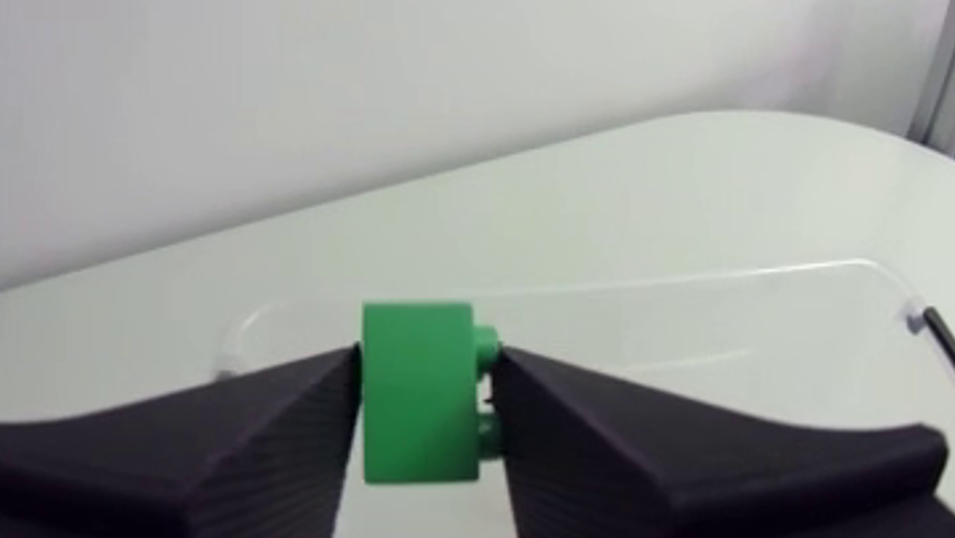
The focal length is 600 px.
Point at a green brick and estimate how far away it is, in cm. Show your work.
Position in the image: (416, 435)
Edges: (360, 392), (477, 392)
Span in pixels = 477 - 360 = 117 px
Real span ≈ 2.0 cm
Depth = focal length × real span / span in pixels = 600 × 2.0 / 117 = 10.3 cm
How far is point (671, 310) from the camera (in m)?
0.231
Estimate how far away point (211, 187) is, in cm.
51.4
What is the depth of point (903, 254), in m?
0.471
